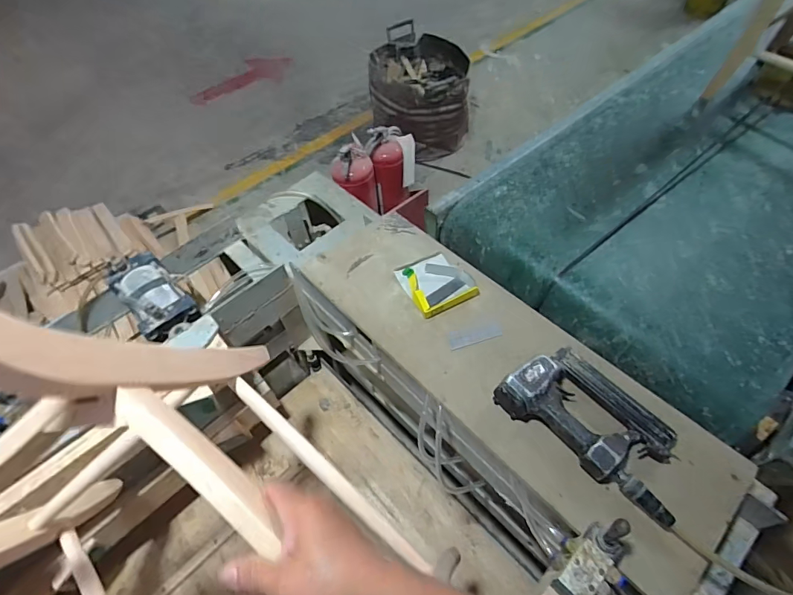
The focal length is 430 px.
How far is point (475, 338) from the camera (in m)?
0.801
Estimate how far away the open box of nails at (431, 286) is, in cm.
86.7
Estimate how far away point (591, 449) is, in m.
0.633
